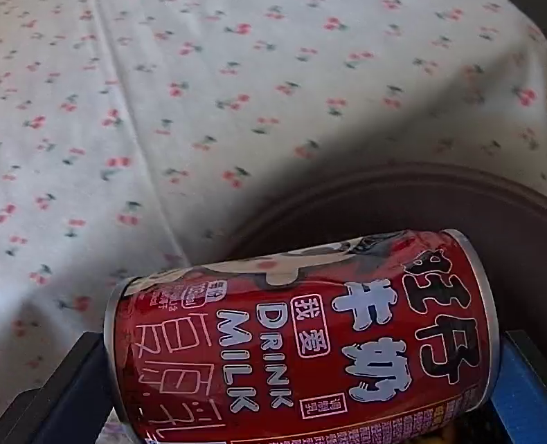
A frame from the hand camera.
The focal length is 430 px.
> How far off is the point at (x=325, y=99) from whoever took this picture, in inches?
~10.5 inches
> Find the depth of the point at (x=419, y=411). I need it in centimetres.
~10.1 centimetres
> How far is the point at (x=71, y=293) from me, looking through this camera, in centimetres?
~24.8 centimetres
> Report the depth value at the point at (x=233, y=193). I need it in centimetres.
~25.2 centimetres
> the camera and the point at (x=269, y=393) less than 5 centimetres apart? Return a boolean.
false
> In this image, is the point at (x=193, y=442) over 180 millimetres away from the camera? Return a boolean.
false
